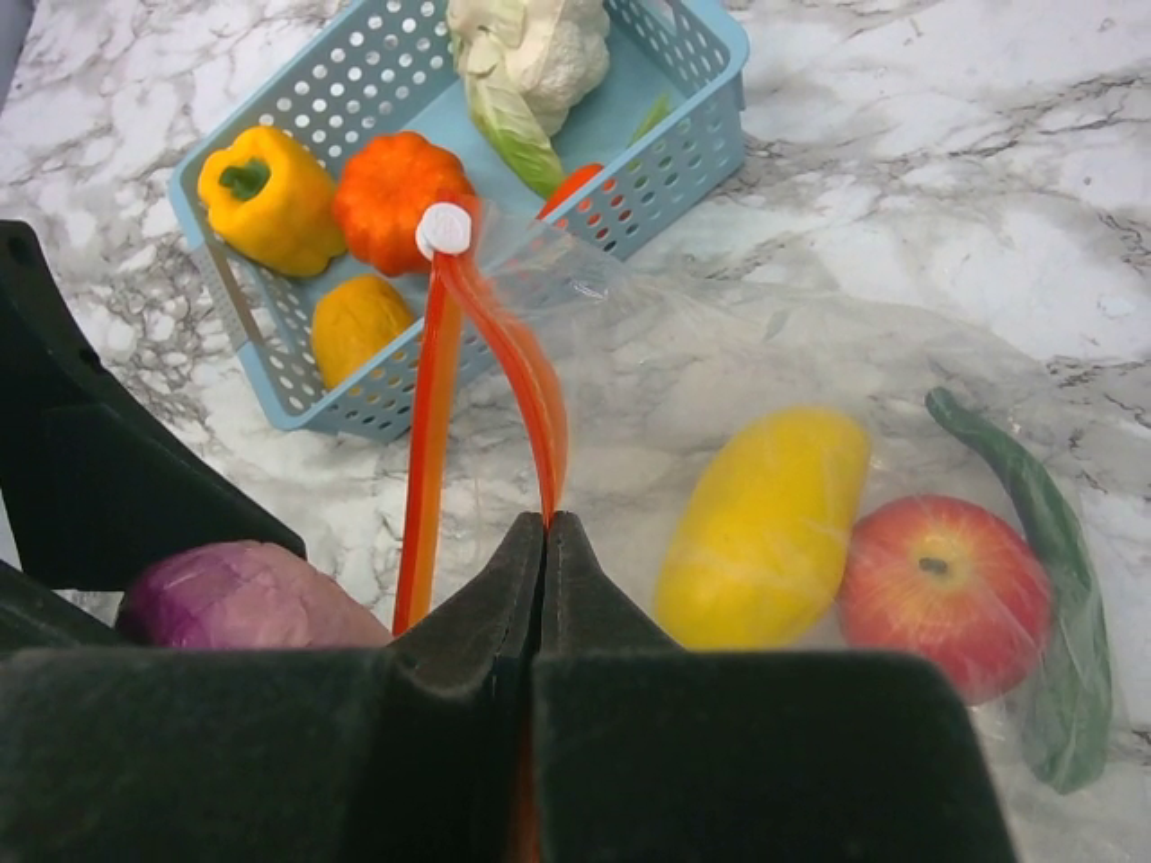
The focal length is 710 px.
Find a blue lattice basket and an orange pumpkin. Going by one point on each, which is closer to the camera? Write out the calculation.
Blue lattice basket: at (693, 135), depth ≈ 34.4 cm
Orange pumpkin: at (400, 195), depth ≈ 39.3 cm
Compare the depths: 34.4 < 39.3
Closer: blue lattice basket
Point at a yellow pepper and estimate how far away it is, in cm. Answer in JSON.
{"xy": [270, 195], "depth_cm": 40.2}
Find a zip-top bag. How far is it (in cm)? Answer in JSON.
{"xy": [792, 387], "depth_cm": 35.8}
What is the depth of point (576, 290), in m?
0.40
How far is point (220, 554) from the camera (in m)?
0.16
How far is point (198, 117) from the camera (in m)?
0.56
